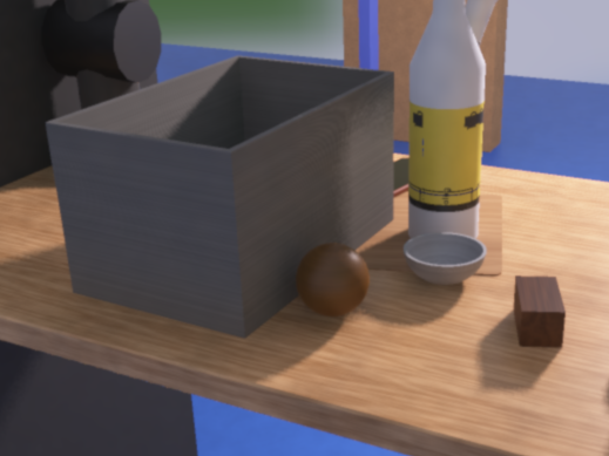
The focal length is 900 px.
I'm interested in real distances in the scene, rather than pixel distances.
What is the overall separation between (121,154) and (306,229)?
184mm

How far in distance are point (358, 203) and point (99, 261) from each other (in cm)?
26.8

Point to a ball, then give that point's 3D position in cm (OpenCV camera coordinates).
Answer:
(332, 279), at (2.4, 4.5, 77.9)

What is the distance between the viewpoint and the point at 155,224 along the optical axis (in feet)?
2.591

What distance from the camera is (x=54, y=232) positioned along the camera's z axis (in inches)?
40.38

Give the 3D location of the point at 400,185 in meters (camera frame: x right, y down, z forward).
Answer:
(0.118, -0.052, 1.096)

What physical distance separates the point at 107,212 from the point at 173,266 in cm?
7.9

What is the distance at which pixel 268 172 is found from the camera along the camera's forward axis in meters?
0.771

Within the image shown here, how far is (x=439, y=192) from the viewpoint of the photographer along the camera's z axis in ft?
3.021

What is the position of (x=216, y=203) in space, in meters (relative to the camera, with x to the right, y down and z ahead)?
(-0.072, -0.020, 0.745)

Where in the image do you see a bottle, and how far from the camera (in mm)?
[446,113], 887 mm

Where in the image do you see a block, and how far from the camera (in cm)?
(539, 312), 73.9 cm

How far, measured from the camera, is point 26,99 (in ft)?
3.894

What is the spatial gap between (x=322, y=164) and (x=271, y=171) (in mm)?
89

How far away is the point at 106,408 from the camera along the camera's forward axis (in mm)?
1430

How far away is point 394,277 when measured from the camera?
0.887 metres

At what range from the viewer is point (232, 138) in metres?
1.059

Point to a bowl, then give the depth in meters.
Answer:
(445, 253), 0.902 meters
